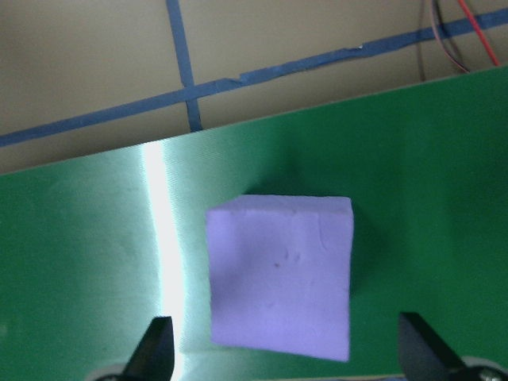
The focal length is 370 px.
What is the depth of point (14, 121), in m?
0.32
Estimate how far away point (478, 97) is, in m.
0.18
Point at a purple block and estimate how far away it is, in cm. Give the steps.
Location: (279, 274)
Edges: (210, 274), (349, 279)
Size in the image = √((349 - 210)² + (279 - 274)²) = 139 px
Actual size ≈ 6.1 cm
Depth = focal length · actual size / size in the image = 370 · 6.1 / 139 = 16.2 cm
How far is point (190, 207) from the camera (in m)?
0.22
